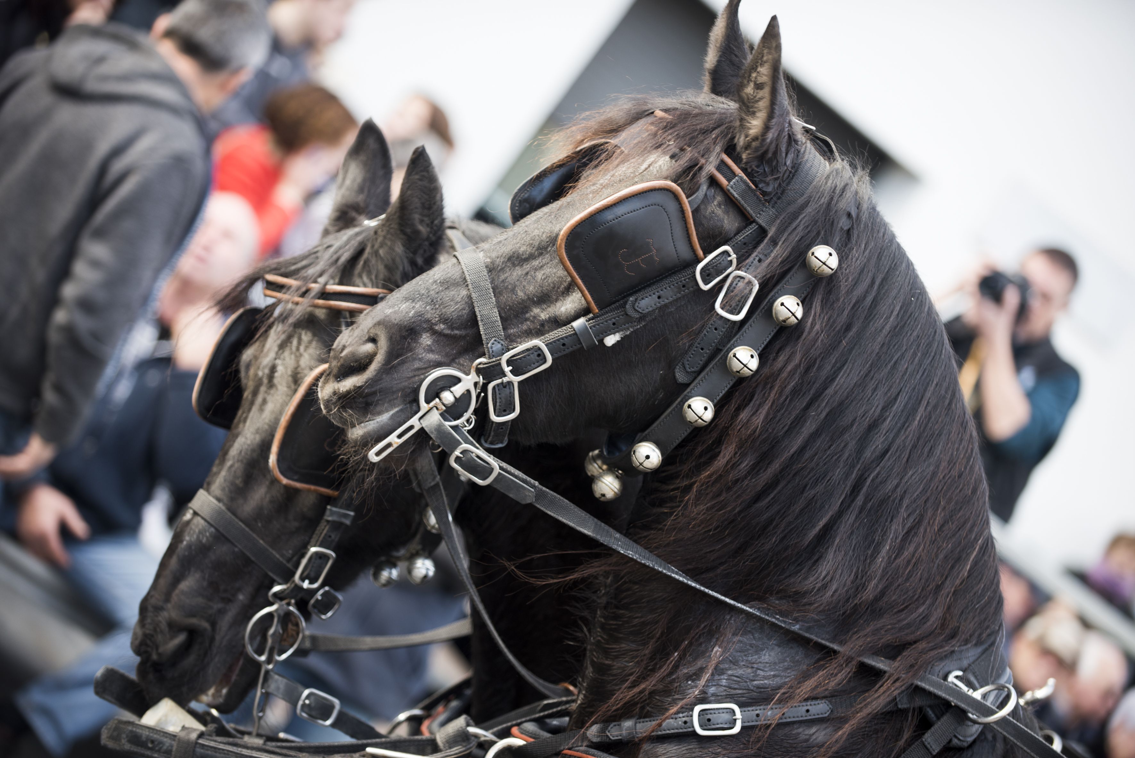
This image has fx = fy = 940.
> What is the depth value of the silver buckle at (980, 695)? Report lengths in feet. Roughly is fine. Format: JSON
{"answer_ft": 4}
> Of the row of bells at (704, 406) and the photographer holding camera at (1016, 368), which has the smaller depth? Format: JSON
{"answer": "row of bells"}
